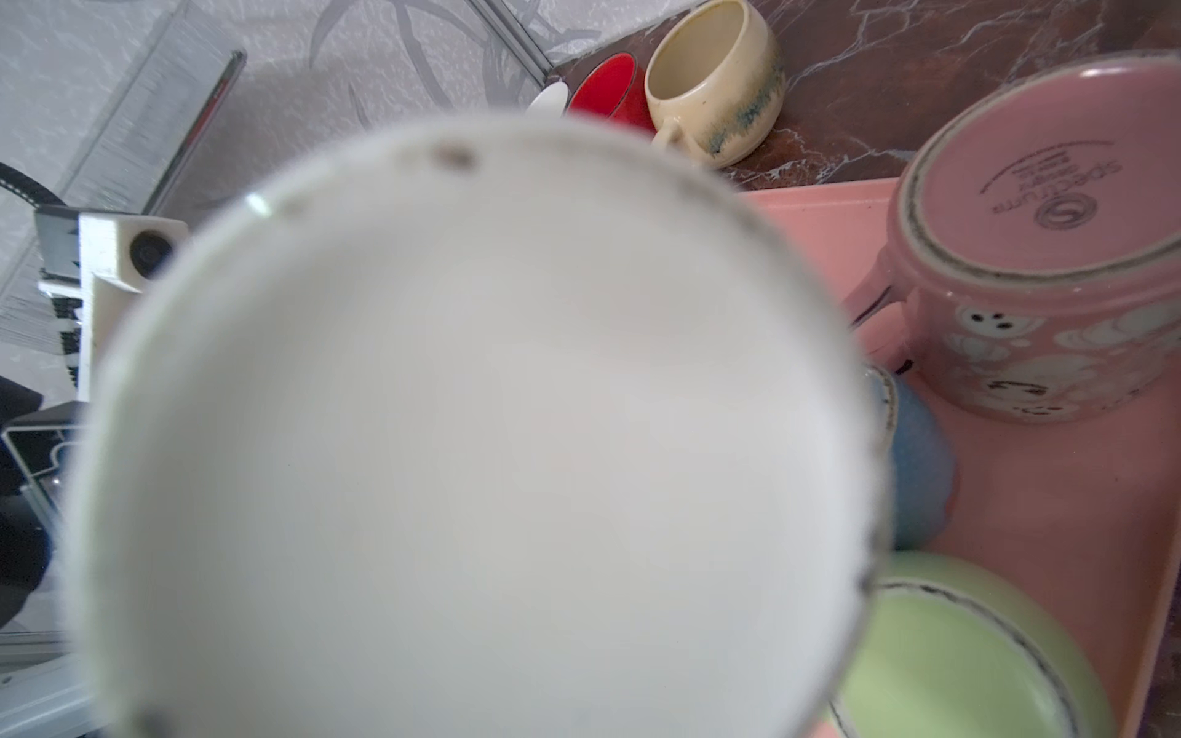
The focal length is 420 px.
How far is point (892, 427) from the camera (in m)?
0.14
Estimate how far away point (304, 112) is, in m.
0.57
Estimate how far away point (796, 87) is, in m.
0.35
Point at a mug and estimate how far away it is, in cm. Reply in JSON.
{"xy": [1031, 252], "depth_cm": 12.7}
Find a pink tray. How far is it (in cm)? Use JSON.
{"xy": [1068, 511], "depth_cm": 17.9}
